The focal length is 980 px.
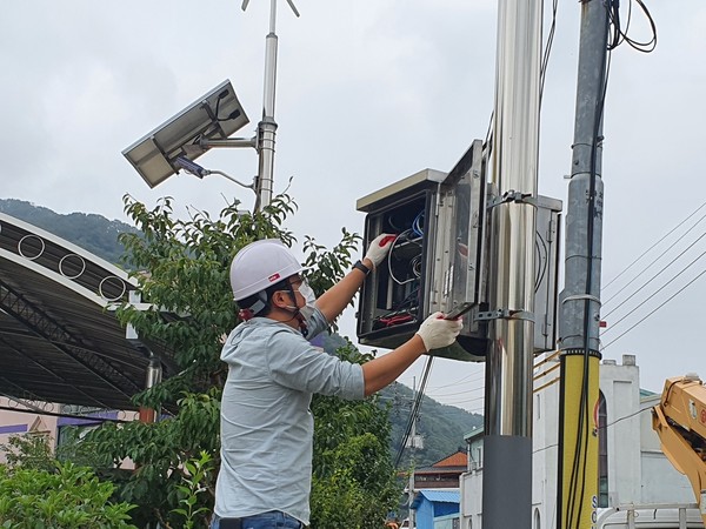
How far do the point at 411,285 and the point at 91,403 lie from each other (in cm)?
2225

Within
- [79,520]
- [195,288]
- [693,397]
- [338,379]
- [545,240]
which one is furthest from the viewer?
[693,397]

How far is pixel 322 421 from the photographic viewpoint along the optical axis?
744 centimetres

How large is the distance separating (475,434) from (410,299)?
118 ft

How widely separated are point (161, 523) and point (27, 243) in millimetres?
6326

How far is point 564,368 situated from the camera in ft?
15.5

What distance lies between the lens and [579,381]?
4664 millimetres

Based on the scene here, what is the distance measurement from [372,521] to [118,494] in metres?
6.74

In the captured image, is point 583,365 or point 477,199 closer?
point 477,199

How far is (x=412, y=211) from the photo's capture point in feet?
14.6

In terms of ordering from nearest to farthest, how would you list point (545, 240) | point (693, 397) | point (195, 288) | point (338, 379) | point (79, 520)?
point (338, 379), point (545, 240), point (79, 520), point (195, 288), point (693, 397)

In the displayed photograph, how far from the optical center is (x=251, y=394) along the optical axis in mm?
3453

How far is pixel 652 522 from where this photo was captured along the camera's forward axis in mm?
8648

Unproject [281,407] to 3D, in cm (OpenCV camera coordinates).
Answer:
(-25, 50, 343)

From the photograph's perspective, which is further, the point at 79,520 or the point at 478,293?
the point at 79,520

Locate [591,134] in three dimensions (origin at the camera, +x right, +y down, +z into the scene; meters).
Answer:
(1.23, -0.67, 5.08)

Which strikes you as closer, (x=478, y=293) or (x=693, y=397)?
(x=478, y=293)

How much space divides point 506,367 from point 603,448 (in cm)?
2583

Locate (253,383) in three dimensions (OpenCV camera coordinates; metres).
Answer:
(-0.35, 0.42, 3.45)

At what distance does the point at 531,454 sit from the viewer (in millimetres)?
3611

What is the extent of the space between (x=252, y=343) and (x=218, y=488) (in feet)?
1.76

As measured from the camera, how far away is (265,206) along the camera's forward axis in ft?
27.3

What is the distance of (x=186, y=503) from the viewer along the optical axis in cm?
634
